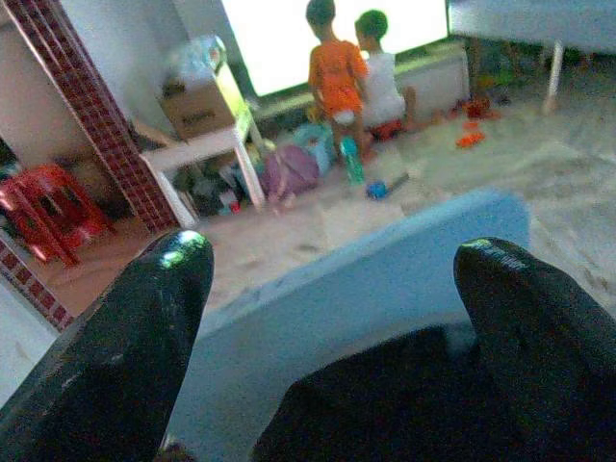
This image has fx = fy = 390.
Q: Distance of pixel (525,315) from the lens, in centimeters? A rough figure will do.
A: I'd estimate 7 centimeters.
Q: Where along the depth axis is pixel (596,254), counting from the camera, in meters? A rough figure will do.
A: Pixel (596,254) sits about 1.05 meters away.
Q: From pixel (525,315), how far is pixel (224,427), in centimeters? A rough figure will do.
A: I'd say 36 centimeters.
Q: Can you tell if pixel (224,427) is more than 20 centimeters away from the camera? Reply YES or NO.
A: YES
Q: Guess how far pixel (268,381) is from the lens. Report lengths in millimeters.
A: 365 millimeters or so.
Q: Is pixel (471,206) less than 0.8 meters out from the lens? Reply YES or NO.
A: YES
